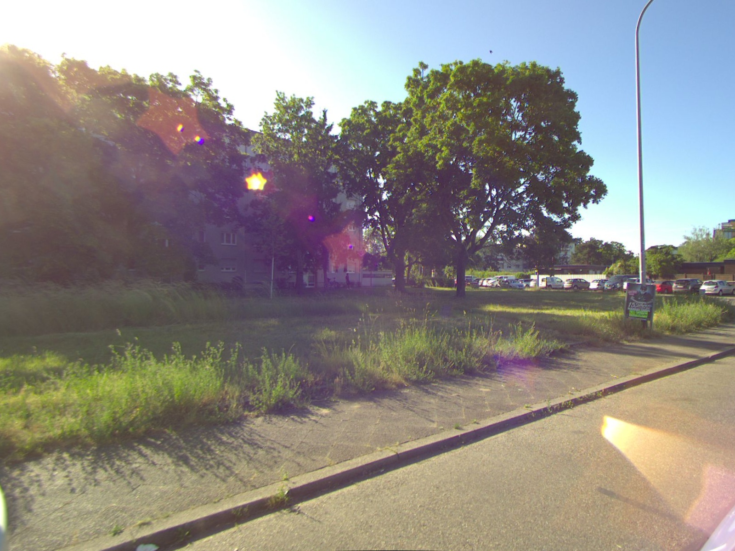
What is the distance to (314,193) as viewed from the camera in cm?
3570

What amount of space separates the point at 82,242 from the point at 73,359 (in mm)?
17110

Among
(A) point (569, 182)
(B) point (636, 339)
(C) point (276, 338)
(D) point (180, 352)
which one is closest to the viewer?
(D) point (180, 352)

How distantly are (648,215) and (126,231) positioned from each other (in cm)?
2478

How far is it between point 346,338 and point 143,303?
6.63 metres

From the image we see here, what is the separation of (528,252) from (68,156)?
2599cm

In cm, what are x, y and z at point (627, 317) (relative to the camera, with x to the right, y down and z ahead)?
(654, 101, 1115)

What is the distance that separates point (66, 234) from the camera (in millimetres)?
21306

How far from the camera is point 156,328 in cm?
1106

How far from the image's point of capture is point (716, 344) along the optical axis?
9491 millimetres

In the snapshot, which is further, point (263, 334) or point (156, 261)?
point (156, 261)

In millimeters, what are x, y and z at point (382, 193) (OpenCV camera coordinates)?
(1461, -7380, 42850)

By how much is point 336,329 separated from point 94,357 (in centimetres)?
458

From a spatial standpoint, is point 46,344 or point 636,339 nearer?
point 46,344

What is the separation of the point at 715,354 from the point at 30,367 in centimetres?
1173

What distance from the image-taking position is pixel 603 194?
23247 mm

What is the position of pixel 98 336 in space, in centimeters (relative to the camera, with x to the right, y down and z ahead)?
(-549, 121, 966)

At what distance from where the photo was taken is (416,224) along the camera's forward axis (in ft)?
95.2

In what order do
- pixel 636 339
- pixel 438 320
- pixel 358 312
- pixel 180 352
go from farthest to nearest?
1. pixel 358 312
2. pixel 438 320
3. pixel 636 339
4. pixel 180 352

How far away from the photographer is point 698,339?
1039 centimetres

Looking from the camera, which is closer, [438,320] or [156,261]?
[438,320]

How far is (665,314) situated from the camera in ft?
41.1

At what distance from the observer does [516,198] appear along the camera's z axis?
83.1 feet
